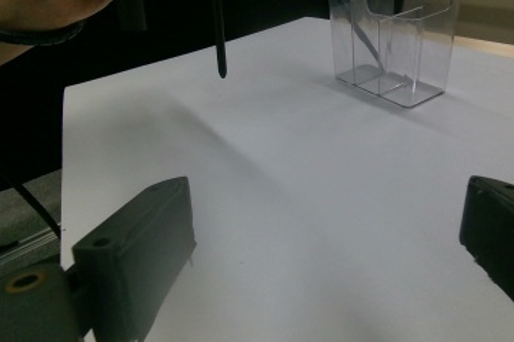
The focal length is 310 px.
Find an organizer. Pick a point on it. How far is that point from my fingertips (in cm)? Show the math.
Where the fingertips would meet: at (323, 188), depth ≈ 11.2 cm
Organizer: at (391, 33), depth ≈ 28.3 cm
Ahead = object depth - fingertip depth = 28.3 - 11.2 = 17.1 cm
Right of the fingertips ≈ 7.6 cm
Down from the fingertips ≈ -13.2 cm
Straight-line distance = √(ahead² + right² + down²) = √(17.1² + 7.6² + (-13.2)²) = 22.9 cm
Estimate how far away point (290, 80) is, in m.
0.409
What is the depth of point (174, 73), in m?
0.494
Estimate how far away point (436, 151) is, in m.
0.252
